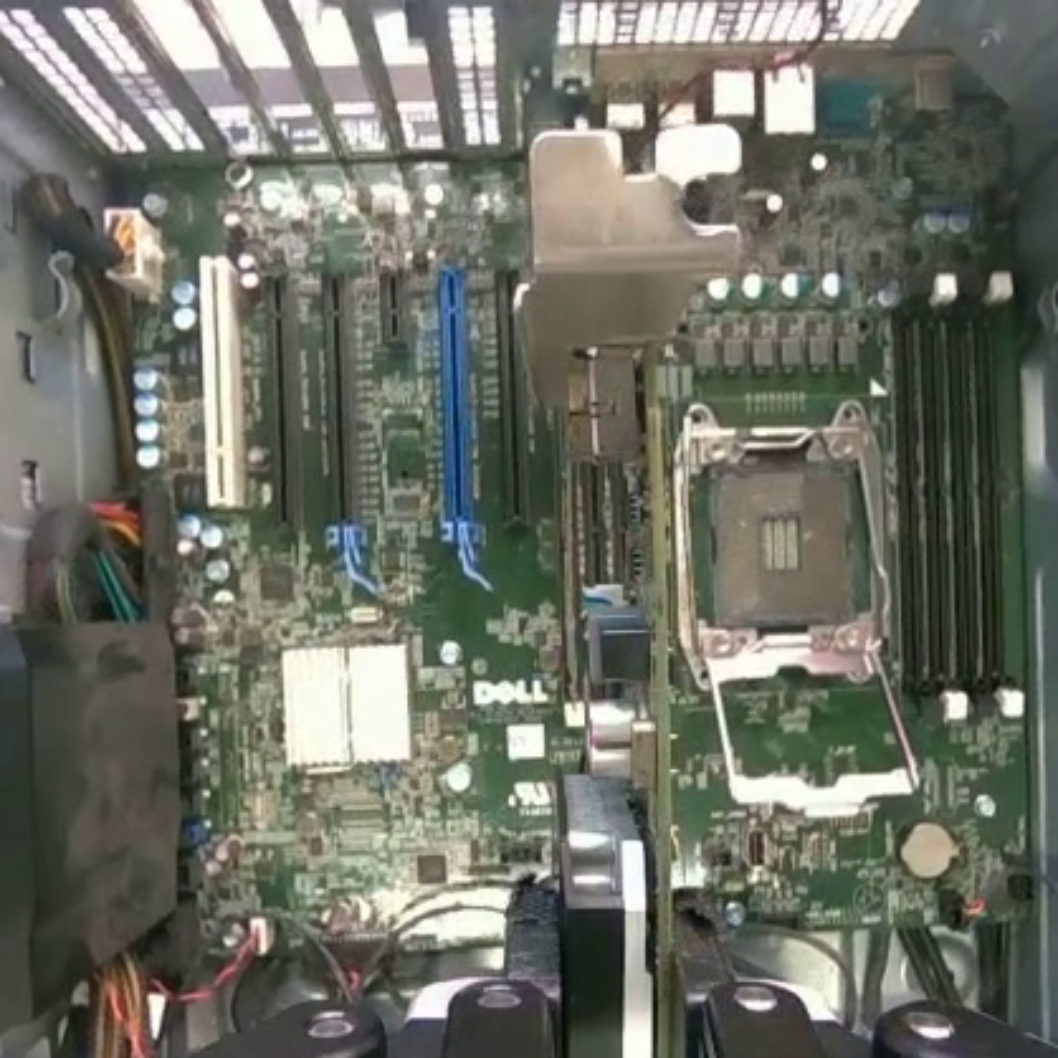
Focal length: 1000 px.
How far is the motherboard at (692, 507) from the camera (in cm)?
36.0
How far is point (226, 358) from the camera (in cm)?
34.5
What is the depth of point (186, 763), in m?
0.358
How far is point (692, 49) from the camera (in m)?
0.326
